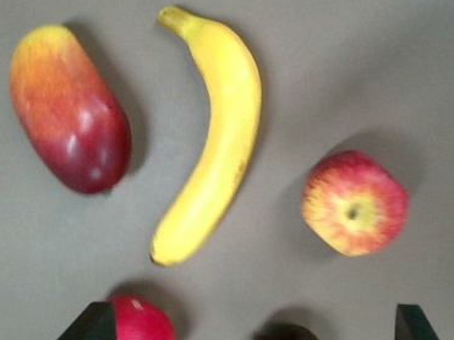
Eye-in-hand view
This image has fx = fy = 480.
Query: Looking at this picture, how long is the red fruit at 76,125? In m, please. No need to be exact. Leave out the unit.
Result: 0.11
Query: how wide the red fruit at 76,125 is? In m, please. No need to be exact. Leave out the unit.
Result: 0.06
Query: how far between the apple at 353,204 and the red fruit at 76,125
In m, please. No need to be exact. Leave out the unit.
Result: 0.19
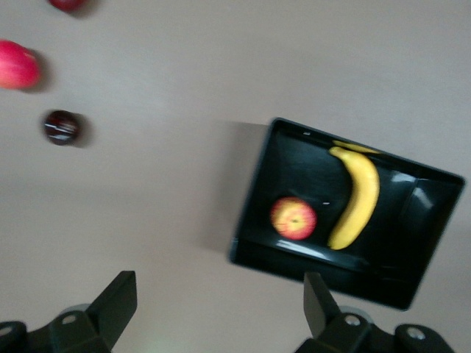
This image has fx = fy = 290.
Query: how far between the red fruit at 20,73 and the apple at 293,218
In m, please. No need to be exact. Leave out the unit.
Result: 0.50
